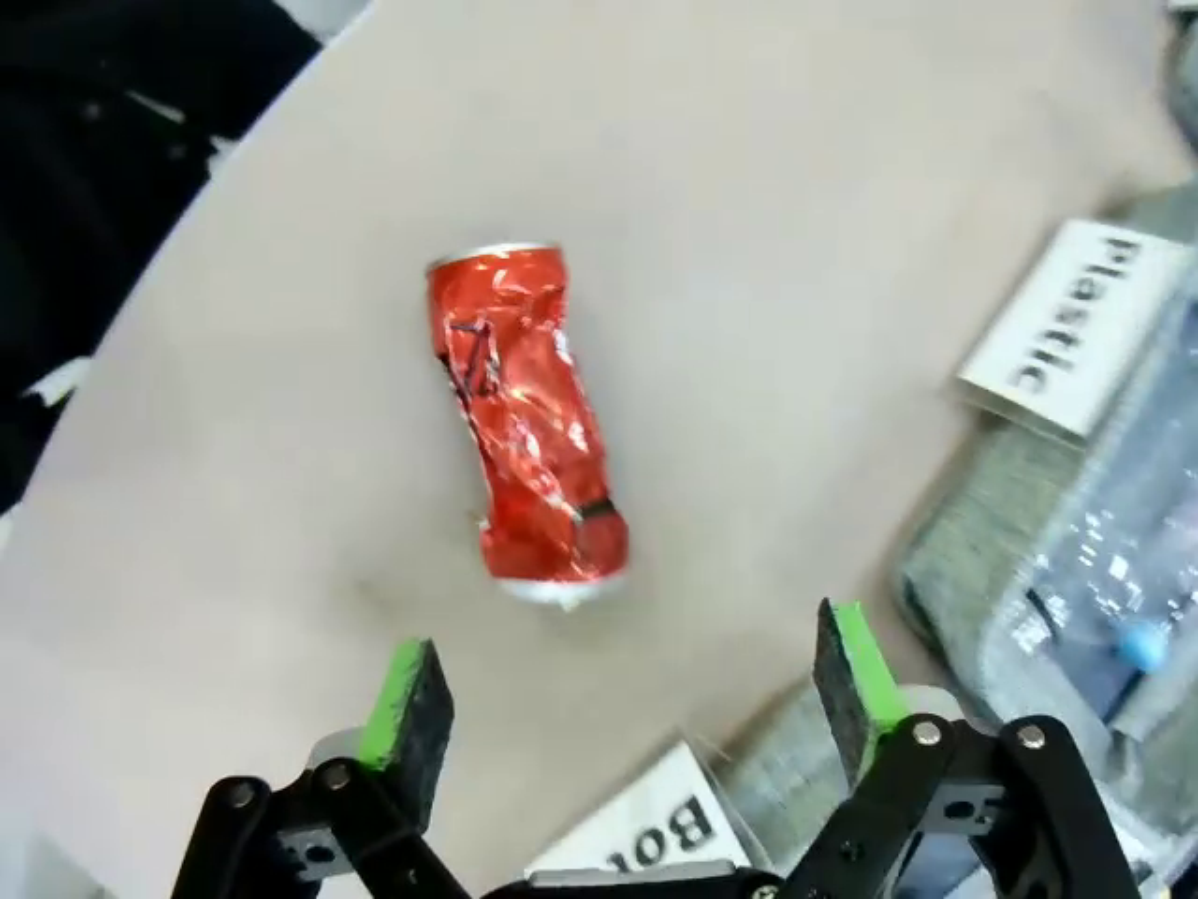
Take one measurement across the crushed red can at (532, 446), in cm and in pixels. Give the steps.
Physical size ≈ 12.6 cm
Edges: (485, 247), (570, 606)
Apparent size = √((570 - 485)² + (606 - 247)²) = 369 px
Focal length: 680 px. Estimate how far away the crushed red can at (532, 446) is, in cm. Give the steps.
Depth = focal length × physical size / apparent size = 680 × 12.6 / 369 = 23.2 cm
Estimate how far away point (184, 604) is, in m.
0.271
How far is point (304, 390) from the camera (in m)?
0.264
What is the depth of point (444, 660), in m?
0.280
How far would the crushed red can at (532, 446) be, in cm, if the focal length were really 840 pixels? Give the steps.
Depth = focal length × physical size / apparent size = 840 × 12.6 / 369 = 28.7 cm
